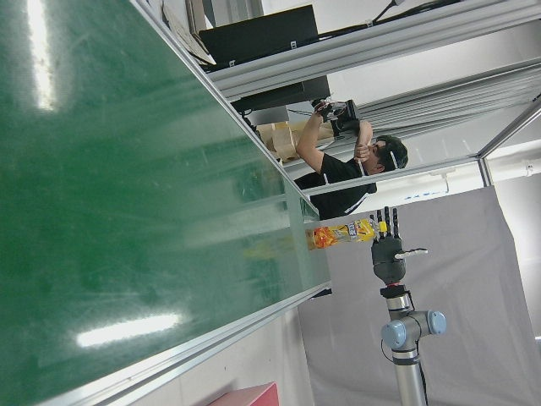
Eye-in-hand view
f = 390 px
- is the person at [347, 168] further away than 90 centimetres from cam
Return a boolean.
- True
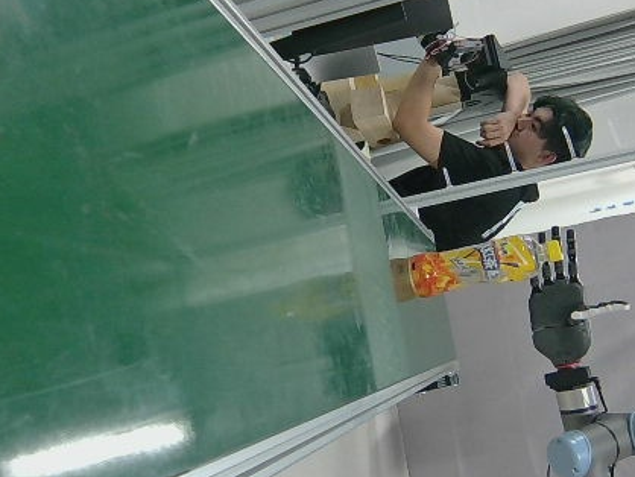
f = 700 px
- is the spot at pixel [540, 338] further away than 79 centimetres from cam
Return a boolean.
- True
